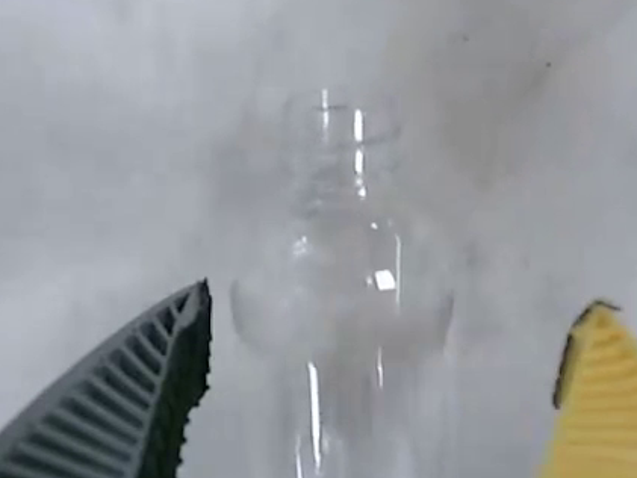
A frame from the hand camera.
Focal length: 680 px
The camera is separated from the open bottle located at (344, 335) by 143mm.
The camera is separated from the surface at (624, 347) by 110mm.
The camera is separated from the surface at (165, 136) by 135mm.
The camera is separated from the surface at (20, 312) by 148mm.
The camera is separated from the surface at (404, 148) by 140mm.
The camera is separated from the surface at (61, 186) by 138mm.
